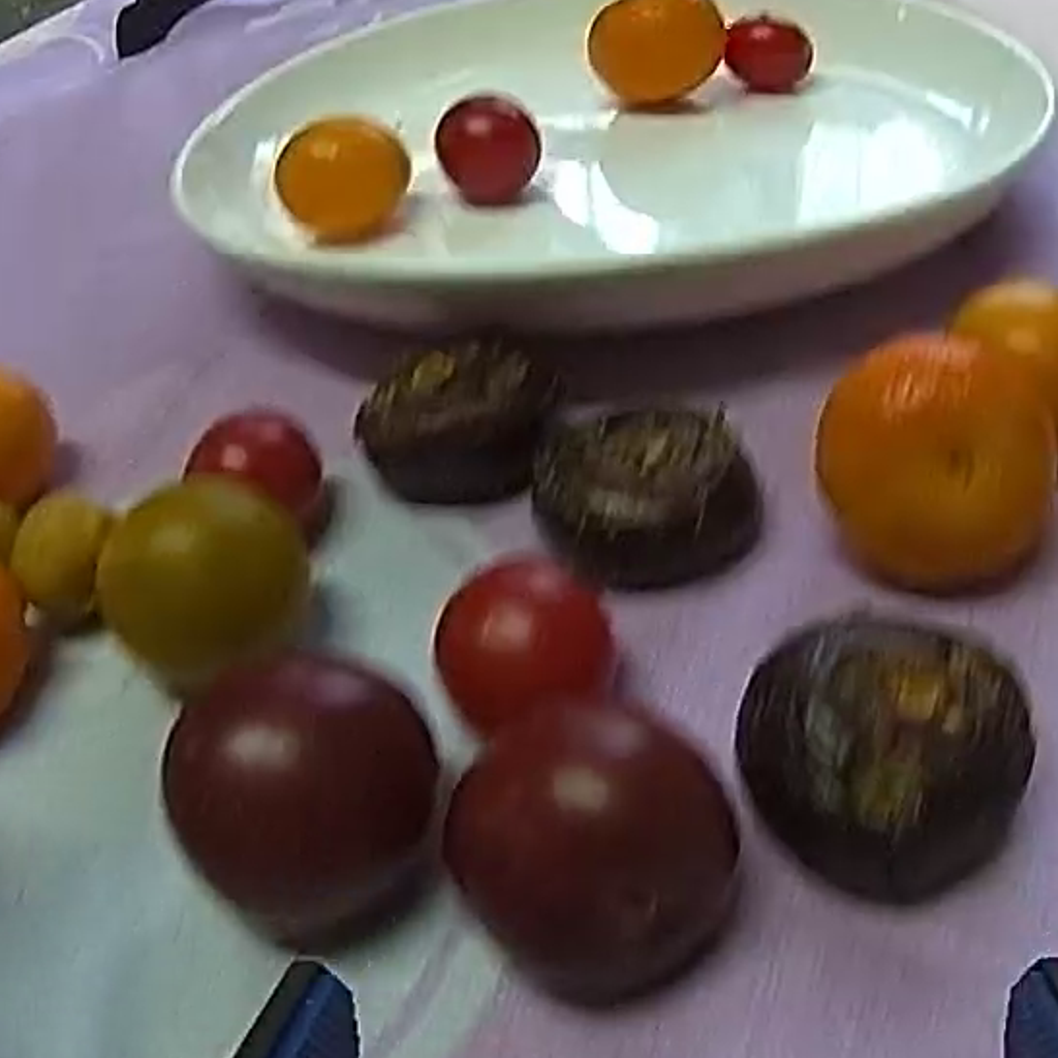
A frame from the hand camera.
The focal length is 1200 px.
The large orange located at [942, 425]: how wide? 4.2 centimeters
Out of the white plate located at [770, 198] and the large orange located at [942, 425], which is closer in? the large orange
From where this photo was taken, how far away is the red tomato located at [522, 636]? 18.4 centimeters
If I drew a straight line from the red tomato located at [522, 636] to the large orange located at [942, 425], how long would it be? 7.9 centimeters
